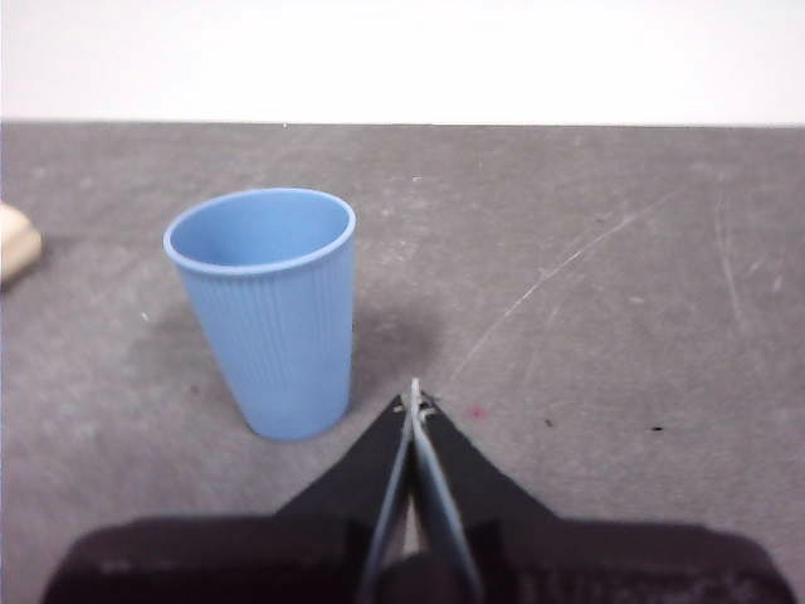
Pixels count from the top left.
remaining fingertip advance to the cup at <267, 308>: 9.9 centimetres
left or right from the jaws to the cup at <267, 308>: Left
